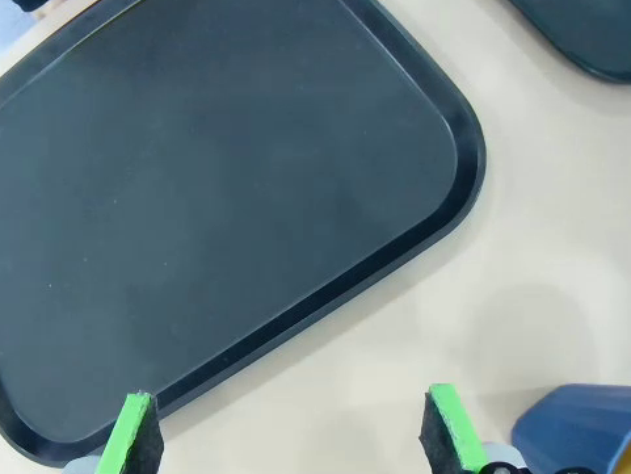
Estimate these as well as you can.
Operator: Need the closer of the spot at pixel [430, 40] and the spot at pixel [601, 322] to the camera.
Robot: The spot at pixel [601, 322].
Operator: Looking at this photo, is the spot at pixel [470, 457] farther from the camera than the spot at pixel [151, 231]?
Robot: No.
Operator: Checking: how far is the spot at pixel [96, 430] from my camera right now?
Robot: Approx. 24.2 cm.
Operator: Tell me the distance between the camera and the spot at pixel [470, 196].
Robot: Approx. 24.3 cm.
Operator: At what distance from the camera does the spot at pixel [626, 461] appear?
Robot: Approx. 18.6 cm.
